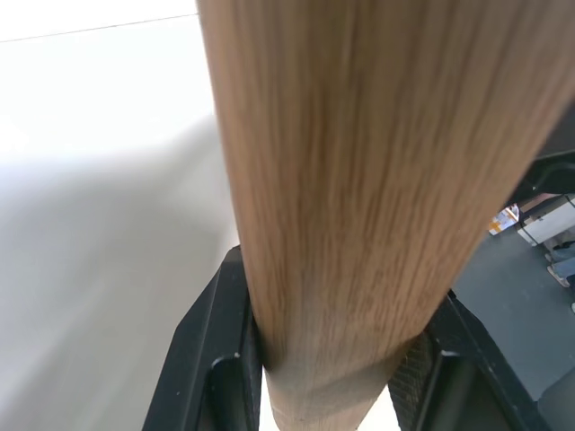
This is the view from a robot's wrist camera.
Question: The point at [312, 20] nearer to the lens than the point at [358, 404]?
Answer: yes

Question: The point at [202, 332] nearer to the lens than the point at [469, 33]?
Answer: no

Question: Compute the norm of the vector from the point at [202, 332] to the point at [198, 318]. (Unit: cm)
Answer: 0.3 cm

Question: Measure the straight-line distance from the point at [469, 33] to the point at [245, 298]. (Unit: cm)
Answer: 5.2 cm

